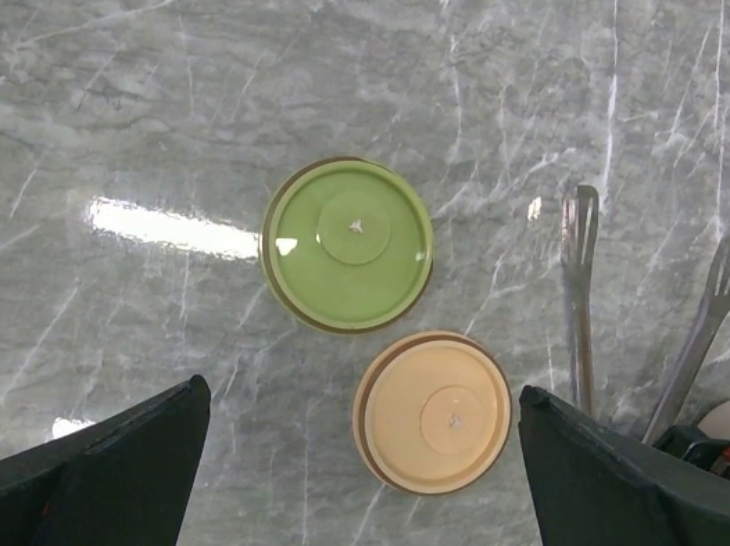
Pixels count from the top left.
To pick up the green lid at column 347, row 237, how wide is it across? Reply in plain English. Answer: About 10.9 centimeters.
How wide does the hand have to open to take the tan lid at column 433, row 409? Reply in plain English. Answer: About 11.0 centimeters, judging by the image.
